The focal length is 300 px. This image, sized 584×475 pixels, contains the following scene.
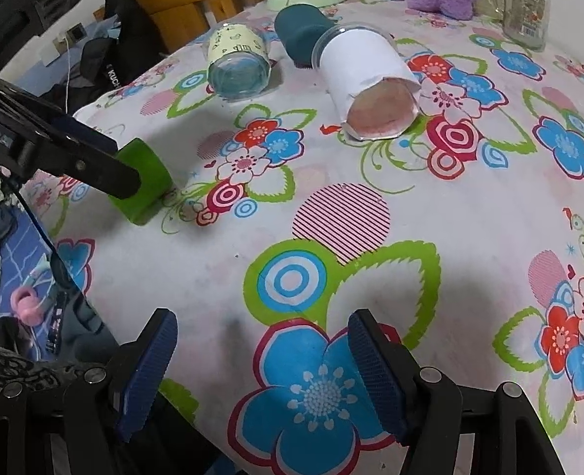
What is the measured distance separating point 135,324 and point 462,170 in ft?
0.791

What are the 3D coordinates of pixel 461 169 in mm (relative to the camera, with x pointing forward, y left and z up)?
(187, -121, 47)

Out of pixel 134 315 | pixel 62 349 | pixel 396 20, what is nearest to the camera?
pixel 134 315

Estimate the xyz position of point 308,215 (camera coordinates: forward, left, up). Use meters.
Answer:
(0.190, -0.010, 0.014)

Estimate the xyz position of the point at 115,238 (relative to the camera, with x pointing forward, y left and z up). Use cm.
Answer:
(21.1, 13.9, -0.1)

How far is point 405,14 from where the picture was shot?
1.257 feet

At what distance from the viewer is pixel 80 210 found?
0.796ft

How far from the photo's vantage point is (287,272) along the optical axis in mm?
171

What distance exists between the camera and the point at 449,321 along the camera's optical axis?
0.453 ft

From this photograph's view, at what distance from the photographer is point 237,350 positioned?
0.492 ft

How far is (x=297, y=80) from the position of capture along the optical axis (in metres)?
0.287

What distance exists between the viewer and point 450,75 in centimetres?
25.5

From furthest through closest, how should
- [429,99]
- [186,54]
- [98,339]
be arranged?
[98,339] → [186,54] → [429,99]

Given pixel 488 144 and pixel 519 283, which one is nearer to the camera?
pixel 519 283

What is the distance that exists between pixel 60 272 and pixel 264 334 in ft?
1.969

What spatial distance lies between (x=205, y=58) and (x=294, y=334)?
1.359 feet

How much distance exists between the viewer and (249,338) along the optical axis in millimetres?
153

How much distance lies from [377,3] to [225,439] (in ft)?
2.138

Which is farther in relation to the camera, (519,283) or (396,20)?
(396,20)

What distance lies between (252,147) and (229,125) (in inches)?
1.86

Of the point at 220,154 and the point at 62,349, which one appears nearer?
the point at 220,154

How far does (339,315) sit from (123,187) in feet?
0.438

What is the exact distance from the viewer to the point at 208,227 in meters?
0.199
